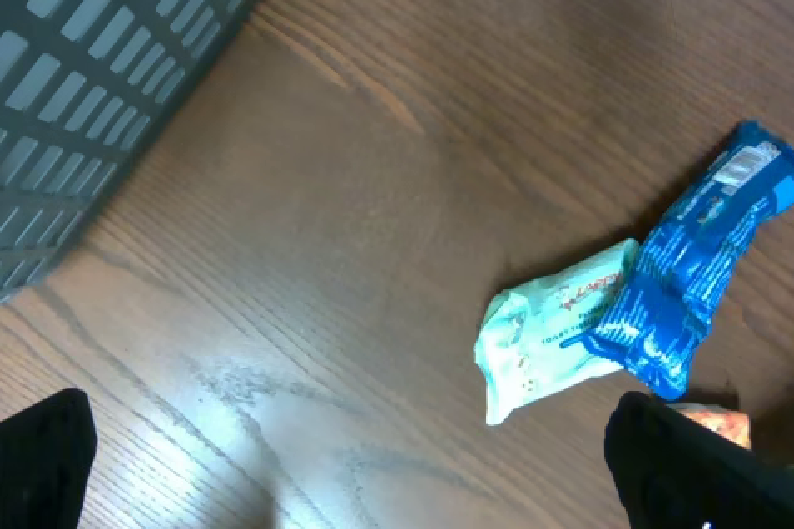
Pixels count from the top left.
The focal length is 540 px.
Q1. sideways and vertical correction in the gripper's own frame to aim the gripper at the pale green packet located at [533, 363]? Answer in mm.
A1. right: 113 mm, then down: 143 mm

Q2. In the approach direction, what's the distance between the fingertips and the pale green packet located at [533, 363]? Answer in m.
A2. 0.187 m

